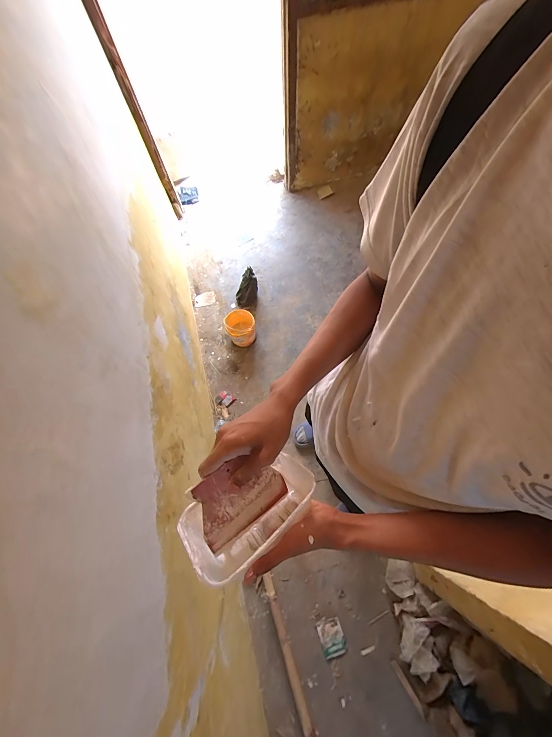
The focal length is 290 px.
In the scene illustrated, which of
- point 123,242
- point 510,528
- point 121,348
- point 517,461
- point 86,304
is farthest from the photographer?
point 123,242

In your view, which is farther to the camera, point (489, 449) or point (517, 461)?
point (489, 449)

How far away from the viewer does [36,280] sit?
47.1 centimetres

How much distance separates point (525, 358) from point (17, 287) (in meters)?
0.595

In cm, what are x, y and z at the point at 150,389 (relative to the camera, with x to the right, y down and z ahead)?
(-35.1, 5.8, 80.4)

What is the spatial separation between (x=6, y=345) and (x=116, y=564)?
38.5cm

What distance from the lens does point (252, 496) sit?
0.388 meters

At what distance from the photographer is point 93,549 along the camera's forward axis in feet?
1.441

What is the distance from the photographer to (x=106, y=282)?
0.712m

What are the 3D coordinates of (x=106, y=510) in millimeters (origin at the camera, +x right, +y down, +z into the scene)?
(-292, 244, 497)

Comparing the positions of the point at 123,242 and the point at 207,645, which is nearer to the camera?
the point at 207,645

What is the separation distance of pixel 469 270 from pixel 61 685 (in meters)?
0.615

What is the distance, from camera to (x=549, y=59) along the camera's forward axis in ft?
0.507

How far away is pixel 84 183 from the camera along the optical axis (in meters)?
0.720

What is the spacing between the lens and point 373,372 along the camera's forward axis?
35.4 centimetres

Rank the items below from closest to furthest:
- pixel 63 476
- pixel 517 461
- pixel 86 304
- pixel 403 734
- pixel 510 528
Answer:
pixel 517 461 < pixel 510 528 < pixel 63 476 < pixel 86 304 < pixel 403 734

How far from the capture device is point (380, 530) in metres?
0.376

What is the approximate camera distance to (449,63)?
196 mm

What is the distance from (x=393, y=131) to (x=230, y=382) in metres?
1.884

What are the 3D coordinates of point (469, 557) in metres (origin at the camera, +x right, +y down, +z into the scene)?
(0.225, 0.220, 0.337)

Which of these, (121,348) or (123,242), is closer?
(121,348)

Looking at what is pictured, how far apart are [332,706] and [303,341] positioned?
1.538m

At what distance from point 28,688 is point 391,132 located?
8.454 feet
